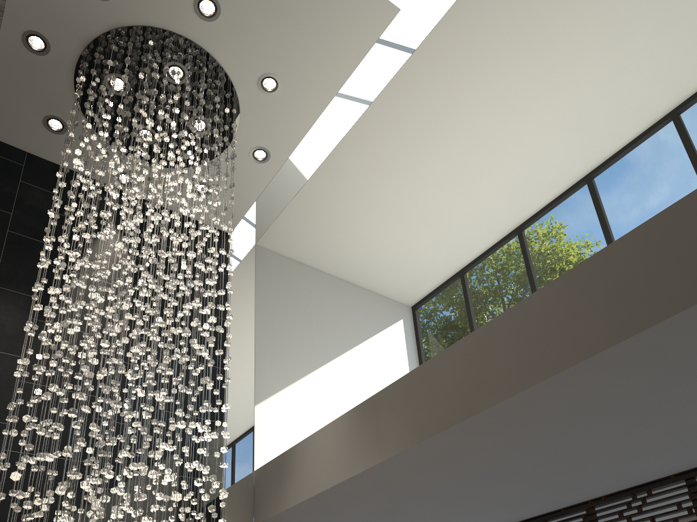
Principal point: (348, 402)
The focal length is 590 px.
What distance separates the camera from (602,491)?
483 cm

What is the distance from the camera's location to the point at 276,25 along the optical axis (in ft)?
14.3

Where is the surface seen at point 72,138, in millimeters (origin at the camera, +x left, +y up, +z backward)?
(2127, 2033, -4522)

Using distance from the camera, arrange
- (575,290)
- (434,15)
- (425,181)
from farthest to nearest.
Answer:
(425,181) → (434,15) → (575,290)

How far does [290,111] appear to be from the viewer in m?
5.01

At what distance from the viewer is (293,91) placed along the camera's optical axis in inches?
191

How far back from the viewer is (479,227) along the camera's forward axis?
645 cm

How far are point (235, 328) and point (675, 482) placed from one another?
409 cm

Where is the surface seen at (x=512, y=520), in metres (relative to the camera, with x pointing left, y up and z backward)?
(-1.54, -1.12, -5.52)

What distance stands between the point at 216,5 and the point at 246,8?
8.4 inches

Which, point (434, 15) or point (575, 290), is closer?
point (575, 290)

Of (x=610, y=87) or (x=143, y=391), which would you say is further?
(x=610, y=87)

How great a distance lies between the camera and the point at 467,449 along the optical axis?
12.3 feet

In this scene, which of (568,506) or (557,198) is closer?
(568,506)

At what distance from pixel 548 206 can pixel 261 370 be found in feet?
11.4

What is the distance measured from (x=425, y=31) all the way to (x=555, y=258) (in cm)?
255

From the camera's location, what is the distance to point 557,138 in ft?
17.9

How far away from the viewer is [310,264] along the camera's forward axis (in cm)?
682

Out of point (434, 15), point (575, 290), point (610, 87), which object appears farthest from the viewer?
point (610, 87)

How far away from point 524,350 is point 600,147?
3.61 metres

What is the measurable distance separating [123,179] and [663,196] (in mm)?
4947

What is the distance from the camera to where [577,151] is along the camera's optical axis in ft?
18.4

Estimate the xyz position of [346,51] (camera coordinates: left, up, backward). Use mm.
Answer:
(19, 2730, -4566)
